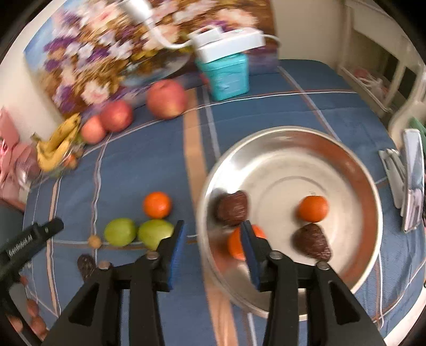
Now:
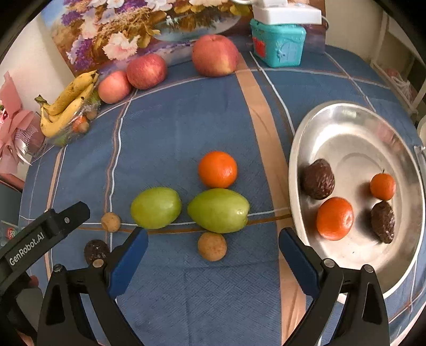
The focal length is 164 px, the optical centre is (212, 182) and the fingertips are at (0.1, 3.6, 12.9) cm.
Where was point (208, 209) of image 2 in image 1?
[145, 234]
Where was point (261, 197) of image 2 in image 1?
[188, 224]
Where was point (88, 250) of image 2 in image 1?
[80, 262]
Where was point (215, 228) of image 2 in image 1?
[151, 247]
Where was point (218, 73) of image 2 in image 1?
[168, 116]
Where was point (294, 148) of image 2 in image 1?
[206, 187]
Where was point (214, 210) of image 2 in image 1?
[147, 235]
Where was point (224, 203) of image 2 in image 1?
[154, 230]
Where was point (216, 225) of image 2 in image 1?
[151, 245]
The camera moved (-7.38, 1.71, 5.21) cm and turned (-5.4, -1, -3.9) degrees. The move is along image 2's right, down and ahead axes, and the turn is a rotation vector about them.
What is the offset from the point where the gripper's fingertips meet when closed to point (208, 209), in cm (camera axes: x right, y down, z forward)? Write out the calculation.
Same point in image 1: (145, 234)
Lens distortion: too large to triangulate
Depth by eye ≈ 12.7 cm
Right of the camera = (x - centre x) * depth / focal length = (208 - 212) * 12.7 / 164 = -0.3 cm
Down from the camera = (y - centre y) * depth / focal length = (209 - 182) * 12.7 / 164 = 2.1 cm
From the fingertips = (right, down, depth) - fingertips = (-0.3, 2.1, 12.7) - (0.1, 3.6, 12.9) = (-0.4, -1.5, -0.2) cm
If I closed now, would that point be between the fingertips? maybe
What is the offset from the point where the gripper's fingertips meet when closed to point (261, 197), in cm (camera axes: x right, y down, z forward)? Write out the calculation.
Same point in image 1: (188, 224)
Lens distortion: small
Without the rotation = (188, 224) rotated by (5.4, 1, 3.9) degrees = (189, 206)
Disparity in x = 189 - 261 = -72 px
Pixels from centre = 189 - 212 = -23 px
Depth = (focal length * move right - pixels from centre * move ahead) / disparity = (164 * (-7.38) - (-23) * 5.21) / (-72) = (-1210.32 - (-119.83)) / (-72) = -1090.49 / (-72) = 15.1 cm
Right of the camera ≈ 4.7 cm
Down from the camera ≈ 1.4 cm
From the fingertips = (right, down, depth) - fingertips = (4.7, 1.4, 15.1) - (0.1, 3.6, 12.9) = (4.6, -2.2, 2.2) cm
If I closed now, would that point be between the fingertips? no
